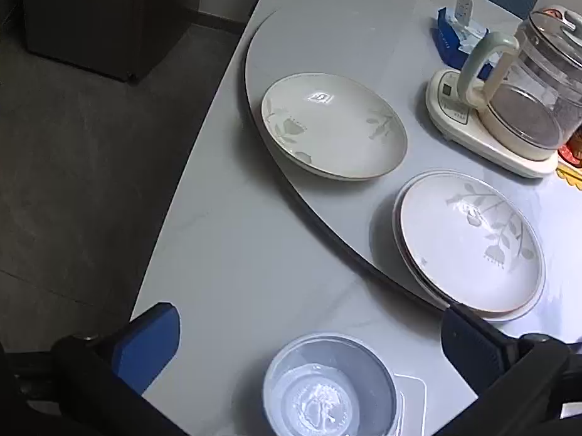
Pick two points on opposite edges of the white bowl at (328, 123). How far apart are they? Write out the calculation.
True size ≈ 18.3 cm
Edge pixels: (267, 90), (399, 163)
Size in pixels = √((399 − 267)² + (163 − 90)²) = 151 px
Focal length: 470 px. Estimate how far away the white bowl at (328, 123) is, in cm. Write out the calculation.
Depth = focal length × true size ÷ size in pixels = 470 × 18.3 ÷ 151 = 57.0 cm
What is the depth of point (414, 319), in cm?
48.1
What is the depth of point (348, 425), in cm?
38.7
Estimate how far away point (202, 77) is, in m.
1.80
